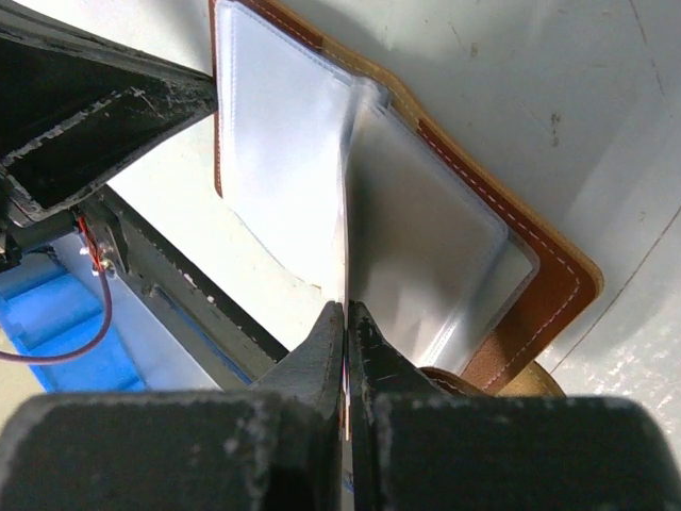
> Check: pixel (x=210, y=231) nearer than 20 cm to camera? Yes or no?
no
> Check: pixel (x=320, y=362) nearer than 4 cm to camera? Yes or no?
no
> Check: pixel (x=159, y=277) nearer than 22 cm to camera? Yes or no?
no
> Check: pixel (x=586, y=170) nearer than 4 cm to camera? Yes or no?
no
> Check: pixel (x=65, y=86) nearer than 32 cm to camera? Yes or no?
yes
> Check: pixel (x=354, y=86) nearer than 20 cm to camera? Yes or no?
yes
